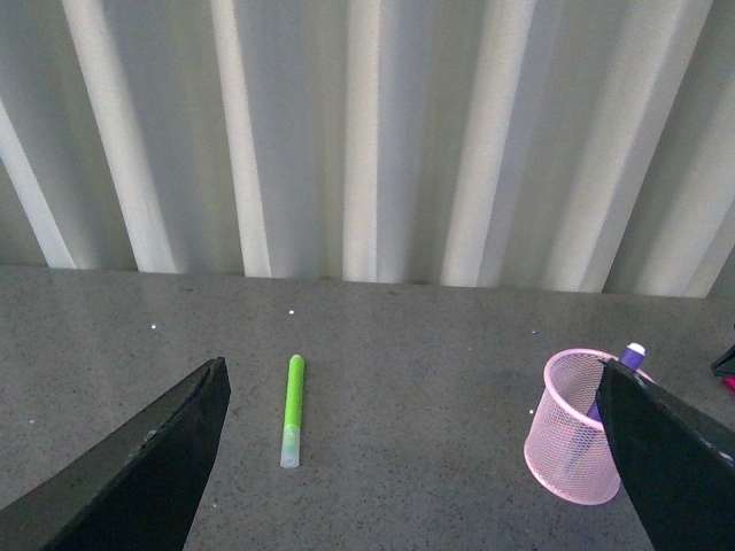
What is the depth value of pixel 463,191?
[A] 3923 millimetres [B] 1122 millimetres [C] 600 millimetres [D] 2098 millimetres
[C]
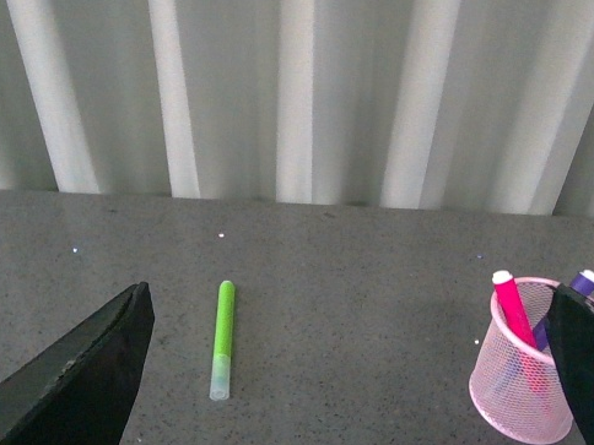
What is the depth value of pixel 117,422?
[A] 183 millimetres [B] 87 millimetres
[B]
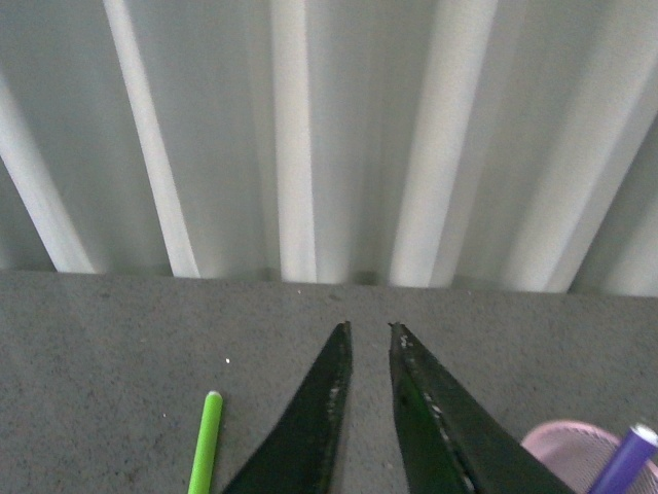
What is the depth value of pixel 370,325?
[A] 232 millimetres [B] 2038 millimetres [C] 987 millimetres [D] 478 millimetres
[D]
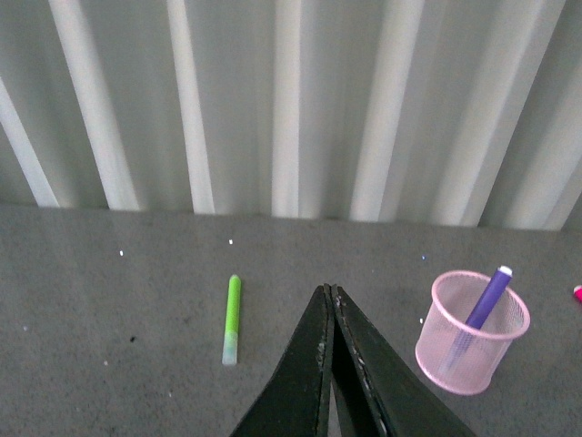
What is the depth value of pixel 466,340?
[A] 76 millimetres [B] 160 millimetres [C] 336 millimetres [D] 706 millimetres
[C]
